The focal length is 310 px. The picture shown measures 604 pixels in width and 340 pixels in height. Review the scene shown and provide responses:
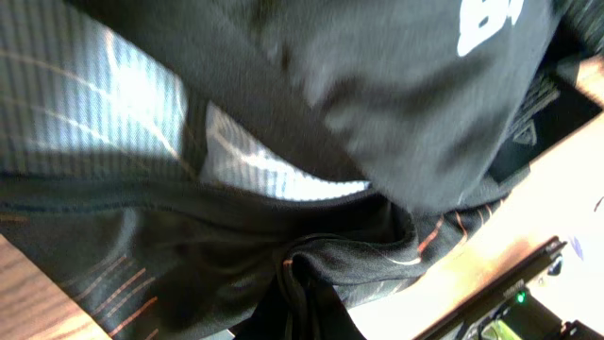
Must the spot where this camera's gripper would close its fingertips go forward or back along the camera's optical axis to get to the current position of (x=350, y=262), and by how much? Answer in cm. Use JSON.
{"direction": "forward", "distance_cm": 4.5}

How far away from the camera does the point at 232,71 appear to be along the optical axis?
0.09 m

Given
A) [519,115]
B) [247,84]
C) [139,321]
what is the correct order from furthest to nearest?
[519,115], [139,321], [247,84]

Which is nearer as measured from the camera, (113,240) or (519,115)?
(113,240)

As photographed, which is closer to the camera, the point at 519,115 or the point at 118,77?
the point at 118,77

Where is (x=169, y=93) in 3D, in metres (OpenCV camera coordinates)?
(-0.038, -0.022, 0.087)

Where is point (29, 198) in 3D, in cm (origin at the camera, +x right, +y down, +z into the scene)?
(-7.4, 0.8, 8.3)

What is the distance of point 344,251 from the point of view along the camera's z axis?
0.459ft

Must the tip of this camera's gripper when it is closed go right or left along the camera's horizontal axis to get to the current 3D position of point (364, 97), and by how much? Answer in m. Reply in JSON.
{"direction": "right", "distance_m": 0.027}

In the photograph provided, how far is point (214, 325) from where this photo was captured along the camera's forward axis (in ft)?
0.44

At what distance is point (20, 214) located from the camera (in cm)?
8.4

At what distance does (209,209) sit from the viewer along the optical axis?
0.11 meters

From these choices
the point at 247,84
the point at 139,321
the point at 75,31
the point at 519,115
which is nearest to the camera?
the point at 75,31

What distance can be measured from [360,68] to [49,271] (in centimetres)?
12.7

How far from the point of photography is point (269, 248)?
0.13 meters

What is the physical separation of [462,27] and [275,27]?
0.09 m

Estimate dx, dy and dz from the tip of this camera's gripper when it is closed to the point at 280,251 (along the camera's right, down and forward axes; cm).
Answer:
(-0.8, 0.0, 3.5)

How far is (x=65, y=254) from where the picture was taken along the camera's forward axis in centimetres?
9.6

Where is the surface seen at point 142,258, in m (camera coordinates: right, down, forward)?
(-0.057, 0.031, 0.109)

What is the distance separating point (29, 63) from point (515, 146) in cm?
25.7

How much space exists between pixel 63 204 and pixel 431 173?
0.548ft

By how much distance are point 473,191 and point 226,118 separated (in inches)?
7.71

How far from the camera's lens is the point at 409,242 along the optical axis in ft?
0.57

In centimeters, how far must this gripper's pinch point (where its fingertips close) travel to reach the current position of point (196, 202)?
4.4

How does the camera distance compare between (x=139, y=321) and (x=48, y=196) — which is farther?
(x=139, y=321)

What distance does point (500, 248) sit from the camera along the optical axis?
15.18 inches

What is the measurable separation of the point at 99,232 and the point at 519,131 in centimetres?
24.8
